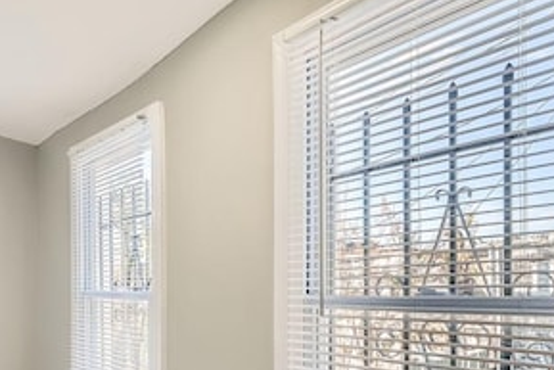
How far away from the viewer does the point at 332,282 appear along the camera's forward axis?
1409 millimetres

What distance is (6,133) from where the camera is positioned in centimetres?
332

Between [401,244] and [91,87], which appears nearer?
[401,244]

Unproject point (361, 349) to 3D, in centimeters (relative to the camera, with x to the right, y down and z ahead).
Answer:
(22, 43, 130)

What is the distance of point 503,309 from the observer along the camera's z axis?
3.40 ft

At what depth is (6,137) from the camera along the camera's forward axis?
3374mm

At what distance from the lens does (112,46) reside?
2223 mm

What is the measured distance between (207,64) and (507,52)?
1.13 meters

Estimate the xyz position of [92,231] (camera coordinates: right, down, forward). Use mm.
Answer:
(-972, 257, 2758)

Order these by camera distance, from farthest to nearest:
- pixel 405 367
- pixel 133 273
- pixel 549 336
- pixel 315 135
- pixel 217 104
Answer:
pixel 133 273
pixel 217 104
pixel 315 135
pixel 405 367
pixel 549 336

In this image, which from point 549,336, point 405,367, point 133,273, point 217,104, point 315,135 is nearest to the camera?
point 549,336

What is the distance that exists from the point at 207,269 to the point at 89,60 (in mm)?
1100

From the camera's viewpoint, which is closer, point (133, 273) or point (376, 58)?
point (376, 58)

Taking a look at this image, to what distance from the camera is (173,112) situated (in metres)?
2.16

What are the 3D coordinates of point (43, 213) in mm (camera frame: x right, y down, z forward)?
(-1486, 202, 3336)

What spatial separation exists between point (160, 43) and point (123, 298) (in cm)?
113

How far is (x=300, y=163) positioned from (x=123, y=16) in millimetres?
929

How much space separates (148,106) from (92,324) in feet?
3.87

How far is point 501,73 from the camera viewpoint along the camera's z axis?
1128 mm

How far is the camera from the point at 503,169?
1.10 meters

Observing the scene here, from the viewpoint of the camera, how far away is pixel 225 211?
5.94 ft

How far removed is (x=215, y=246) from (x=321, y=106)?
632 mm
